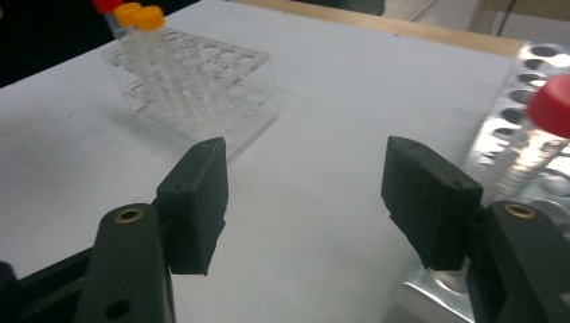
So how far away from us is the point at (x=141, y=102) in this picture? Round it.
Close to 0.35 m.
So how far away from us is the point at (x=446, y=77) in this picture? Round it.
Close to 0.33 m.
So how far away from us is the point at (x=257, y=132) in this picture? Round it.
Close to 0.29 m.
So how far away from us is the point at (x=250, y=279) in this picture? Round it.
Close to 0.20 m.
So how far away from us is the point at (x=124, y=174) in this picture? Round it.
Close to 0.27 m.
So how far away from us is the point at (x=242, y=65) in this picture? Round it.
Close to 0.25 m.
